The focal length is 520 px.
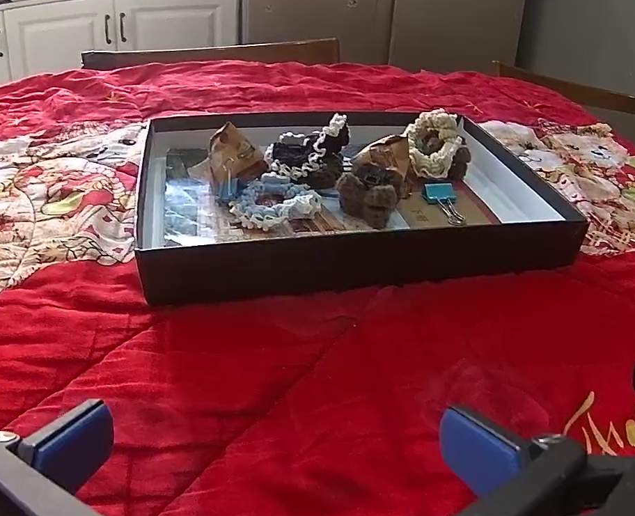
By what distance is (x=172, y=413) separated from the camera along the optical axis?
0.237 metres

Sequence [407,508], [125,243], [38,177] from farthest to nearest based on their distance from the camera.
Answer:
[38,177] > [125,243] > [407,508]

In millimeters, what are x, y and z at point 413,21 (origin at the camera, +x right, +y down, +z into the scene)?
(314, -751, 1514)

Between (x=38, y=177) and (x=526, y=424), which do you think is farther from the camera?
(x=38, y=177)

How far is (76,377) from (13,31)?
1.932 metres

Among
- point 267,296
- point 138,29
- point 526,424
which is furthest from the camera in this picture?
point 138,29

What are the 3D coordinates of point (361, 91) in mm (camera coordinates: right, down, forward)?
(62, -229, 688)

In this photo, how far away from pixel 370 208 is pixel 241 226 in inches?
3.71

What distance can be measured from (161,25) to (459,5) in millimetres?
1056

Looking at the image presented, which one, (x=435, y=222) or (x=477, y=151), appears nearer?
(x=435, y=222)

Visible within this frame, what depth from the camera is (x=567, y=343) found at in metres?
0.301

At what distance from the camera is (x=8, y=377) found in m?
0.244

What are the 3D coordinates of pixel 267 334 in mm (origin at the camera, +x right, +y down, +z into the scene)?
(-29, 43, 292)

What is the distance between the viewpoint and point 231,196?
14.95 inches

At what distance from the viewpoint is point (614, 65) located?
123.8cm

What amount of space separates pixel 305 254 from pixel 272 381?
81mm

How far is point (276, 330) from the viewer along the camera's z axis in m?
0.295

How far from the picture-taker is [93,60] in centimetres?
80.4

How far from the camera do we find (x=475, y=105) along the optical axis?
666 mm

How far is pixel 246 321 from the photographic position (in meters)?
0.300

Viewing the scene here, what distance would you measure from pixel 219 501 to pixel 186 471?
22 mm

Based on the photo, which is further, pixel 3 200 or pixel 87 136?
pixel 87 136

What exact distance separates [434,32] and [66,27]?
1318 mm
